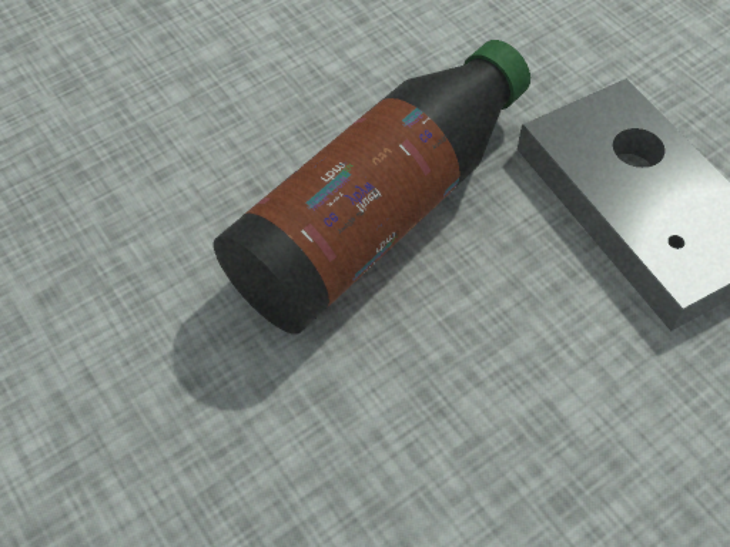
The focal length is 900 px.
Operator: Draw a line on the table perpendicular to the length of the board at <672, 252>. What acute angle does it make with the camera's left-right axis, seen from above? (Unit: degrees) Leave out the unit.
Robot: 27
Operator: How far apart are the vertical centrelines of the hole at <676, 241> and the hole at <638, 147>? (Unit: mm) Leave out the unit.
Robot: 53
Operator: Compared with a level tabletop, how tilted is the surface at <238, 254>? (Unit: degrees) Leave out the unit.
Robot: 90
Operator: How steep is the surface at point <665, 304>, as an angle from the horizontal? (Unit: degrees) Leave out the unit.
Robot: 90
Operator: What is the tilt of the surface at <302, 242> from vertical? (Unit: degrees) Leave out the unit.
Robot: 64
